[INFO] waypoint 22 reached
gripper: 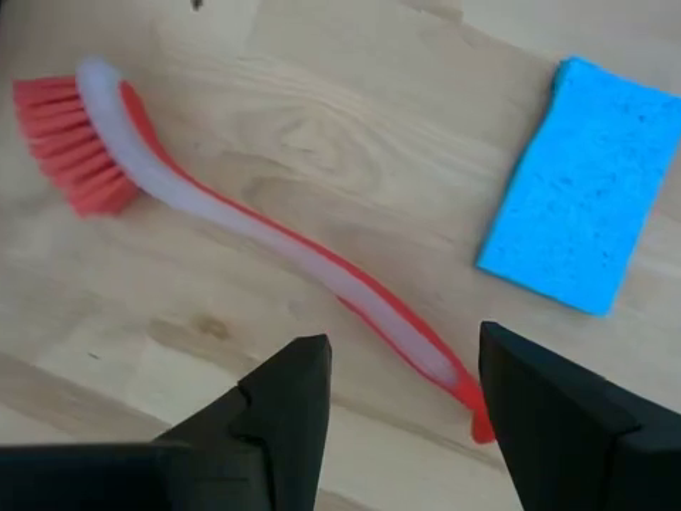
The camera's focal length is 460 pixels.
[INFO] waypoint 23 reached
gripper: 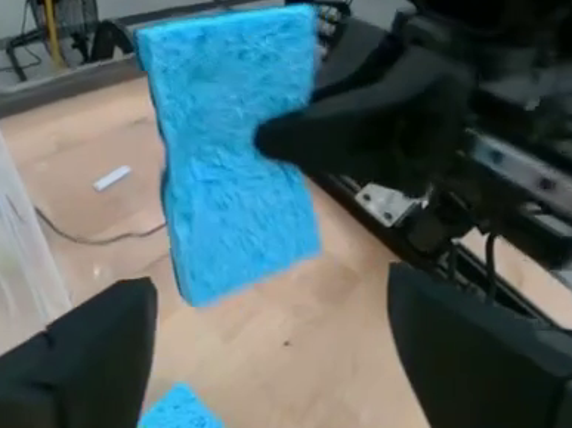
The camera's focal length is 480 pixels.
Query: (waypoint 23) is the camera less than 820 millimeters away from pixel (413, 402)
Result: yep
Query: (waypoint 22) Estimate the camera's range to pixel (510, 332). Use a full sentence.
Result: The depth of pixel (510, 332) is 98 millimeters.
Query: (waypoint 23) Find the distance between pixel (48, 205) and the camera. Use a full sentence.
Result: The estimated depth of pixel (48, 205) from the camera is 388 millimeters.
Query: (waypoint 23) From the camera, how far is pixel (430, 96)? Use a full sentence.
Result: The distance between the lens and pixel (430, 96) is 190 millimeters.
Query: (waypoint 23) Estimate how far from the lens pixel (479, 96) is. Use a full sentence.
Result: Pixel (479, 96) appears at a camera distance of 198 millimeters.
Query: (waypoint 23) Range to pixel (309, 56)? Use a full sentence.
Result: Along the camera's viewing axis, pixel (309, 56) is 174 millimeters out.
